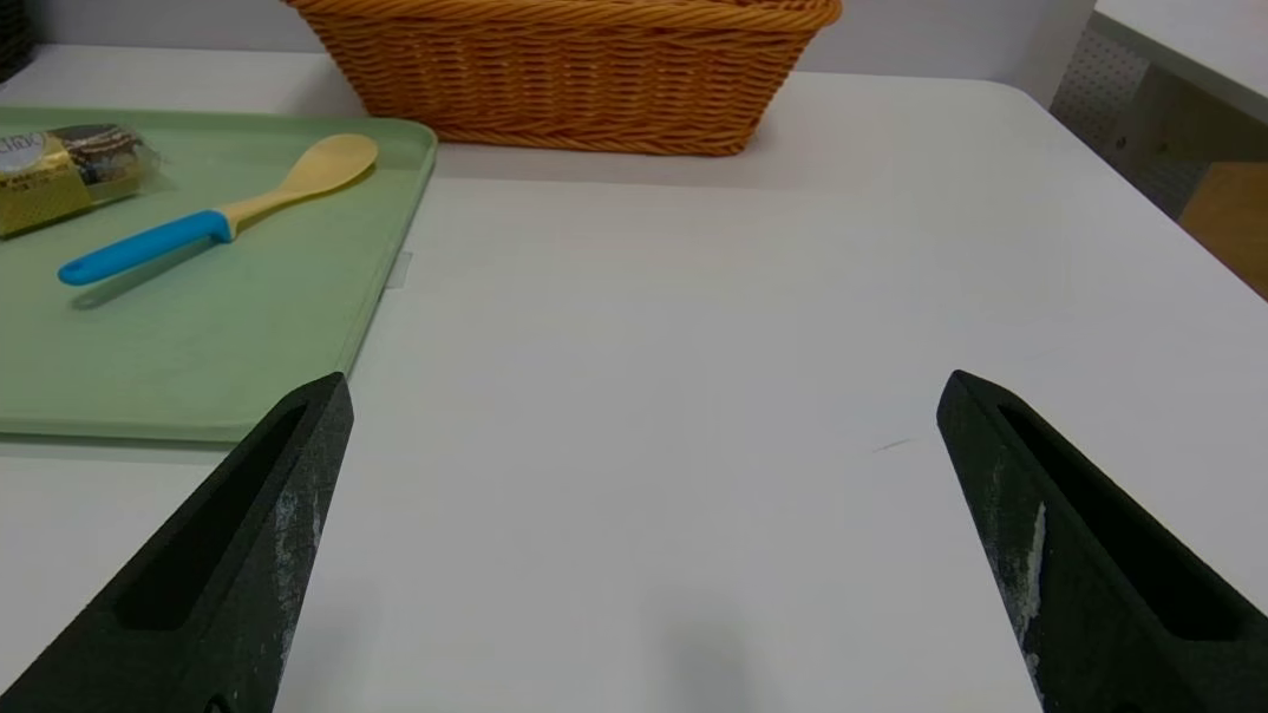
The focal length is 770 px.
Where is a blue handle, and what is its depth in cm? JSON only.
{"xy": [152, 243], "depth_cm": 32.4}
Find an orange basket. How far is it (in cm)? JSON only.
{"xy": [588, 74], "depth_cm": 40.6}
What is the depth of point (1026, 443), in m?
0.097
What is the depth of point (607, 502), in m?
0.248
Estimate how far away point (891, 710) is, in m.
0.198
